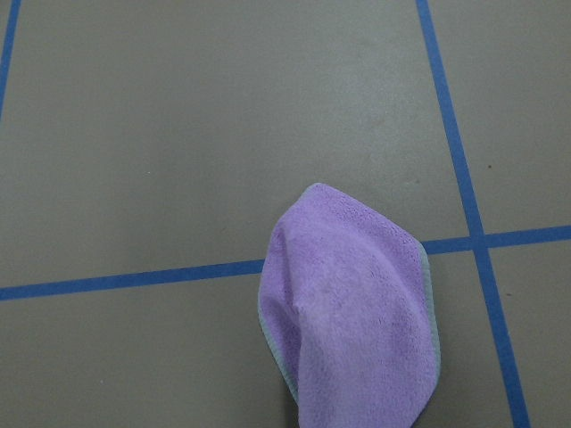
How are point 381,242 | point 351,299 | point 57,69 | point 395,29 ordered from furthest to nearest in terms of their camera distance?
point 57,69 → point 395,29 → point 381,242 → point 351,299

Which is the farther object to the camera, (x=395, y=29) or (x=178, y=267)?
(x=395, y=29)

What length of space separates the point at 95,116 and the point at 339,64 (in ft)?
0.727

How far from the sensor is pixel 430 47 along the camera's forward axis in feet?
1.156

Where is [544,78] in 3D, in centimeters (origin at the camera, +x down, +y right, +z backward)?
(-10.8, 20.8, -33.1)

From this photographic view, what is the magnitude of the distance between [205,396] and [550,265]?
0.256 metres

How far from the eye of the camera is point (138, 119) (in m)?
0.364

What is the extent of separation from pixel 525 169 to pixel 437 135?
6.9 cm

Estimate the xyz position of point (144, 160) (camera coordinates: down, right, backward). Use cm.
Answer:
(-4.5, -12.0, -35.1)

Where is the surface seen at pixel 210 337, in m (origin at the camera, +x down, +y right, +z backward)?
(0.091, -0.055, -0.299)

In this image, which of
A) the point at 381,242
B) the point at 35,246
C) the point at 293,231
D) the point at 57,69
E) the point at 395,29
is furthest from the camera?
the point at 57,69

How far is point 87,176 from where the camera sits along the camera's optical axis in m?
0.352

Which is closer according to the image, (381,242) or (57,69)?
(381,242)

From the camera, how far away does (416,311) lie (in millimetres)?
273

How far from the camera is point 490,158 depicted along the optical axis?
31.5cm

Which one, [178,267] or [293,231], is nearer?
[293,231]

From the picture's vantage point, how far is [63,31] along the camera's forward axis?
40.8cm

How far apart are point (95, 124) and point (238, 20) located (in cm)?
16.2

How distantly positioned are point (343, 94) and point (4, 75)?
327mm

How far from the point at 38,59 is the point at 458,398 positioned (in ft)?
1.521

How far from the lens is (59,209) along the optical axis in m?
0.346

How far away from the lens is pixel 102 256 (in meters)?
0.328

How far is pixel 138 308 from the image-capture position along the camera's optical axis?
31.2cm
